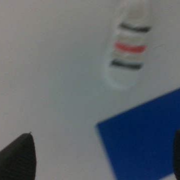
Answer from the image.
How far does the shoe at pixel (129, 47) lie from the point of view of this shot? Tell me briefly.
Maybe 31.0 centimeters.
Gripper-frame vertical error to the shoe at pixel (129, 47)? Tell me briefly.
1.0 centimeters up.
side-to-side offset of the shoe at pixel (129, 47) from fingertips
Tell me briefly.
Close to 4.1 centimeters to the right.
